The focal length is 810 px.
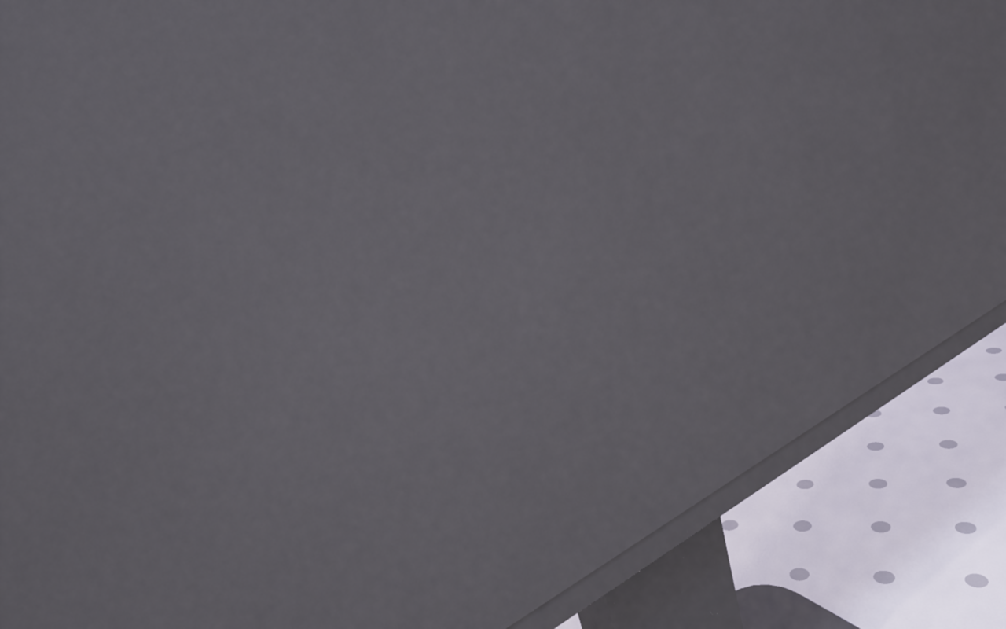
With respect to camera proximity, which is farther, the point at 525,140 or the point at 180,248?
the point at 525,140

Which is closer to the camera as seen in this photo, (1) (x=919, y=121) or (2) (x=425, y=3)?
(2) (x=425, y=3)

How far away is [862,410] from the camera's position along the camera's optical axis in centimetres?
31.4

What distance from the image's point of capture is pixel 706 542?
296 millimetres

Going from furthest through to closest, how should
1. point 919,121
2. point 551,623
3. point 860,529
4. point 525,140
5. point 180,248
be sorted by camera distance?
point 860,529 → point 919,121 → point 551,623 → point 525,140 → point 180,248

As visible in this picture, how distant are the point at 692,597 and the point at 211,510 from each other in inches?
7.20

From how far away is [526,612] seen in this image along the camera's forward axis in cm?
24.6

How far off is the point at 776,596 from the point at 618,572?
195mm

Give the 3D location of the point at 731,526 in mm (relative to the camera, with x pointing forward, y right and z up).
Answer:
(493, 139, -129)

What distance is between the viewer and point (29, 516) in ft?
0.567

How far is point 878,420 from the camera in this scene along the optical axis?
0.556 metres

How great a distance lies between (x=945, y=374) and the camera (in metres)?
0.587

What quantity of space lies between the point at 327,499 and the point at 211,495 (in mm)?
29

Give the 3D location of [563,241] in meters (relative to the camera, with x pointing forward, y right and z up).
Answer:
(0.230, 0.017, 0.021)

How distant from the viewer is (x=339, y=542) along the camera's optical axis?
0.691 ft

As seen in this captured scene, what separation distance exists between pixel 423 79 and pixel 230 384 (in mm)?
88

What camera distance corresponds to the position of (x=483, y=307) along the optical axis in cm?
22.1

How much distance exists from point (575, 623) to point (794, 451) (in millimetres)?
206

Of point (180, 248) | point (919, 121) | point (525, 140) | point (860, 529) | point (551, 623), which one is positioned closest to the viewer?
point (180, 248)

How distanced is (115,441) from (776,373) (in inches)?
8.28

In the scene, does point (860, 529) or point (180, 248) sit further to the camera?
point (860, 529)

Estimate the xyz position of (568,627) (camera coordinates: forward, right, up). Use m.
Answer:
(0.449, 0.036, -0.173)

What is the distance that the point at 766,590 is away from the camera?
1.384ft
